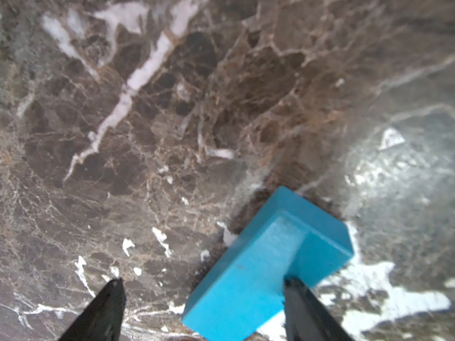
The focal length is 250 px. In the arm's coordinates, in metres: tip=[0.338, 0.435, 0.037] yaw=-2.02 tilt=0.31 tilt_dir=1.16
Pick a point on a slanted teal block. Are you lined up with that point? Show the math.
Slanted teal block: pixel (265, 271)
Spot straight below the gripper: (216, 256)
Error right in the picture ≈ 0.021 m
Error up in the picture ≈ 0.007 m, ignoring height (the point only appears below the landing spot because of the viewpoint)
Picture right, in the arm's axes = (cos(yaw), sin(yaw)) = (cos(-2.02), sin(-2.02)) = (-0.434, -0.901)
Picture up, in the arm's axes = (-sin(yaw), cos(yaw)) = (0.901, -0.434)
Move = error right * picture right + error up * picture up = 0.021 * (-0.434, -0.901) + 0.007 * (0.901, -0.434) = (-0.003, -0.022) m
Goal = tip + move = (0.338, 0.435) + (-0.003, -0.022) = (0.335, 0.413) m
Distance to move = sqrt((-0.003)^2 + (-0.022)^2) = 0.022 m
Lined up (within 0.02 m)? 0.022 >= 0.02, so no
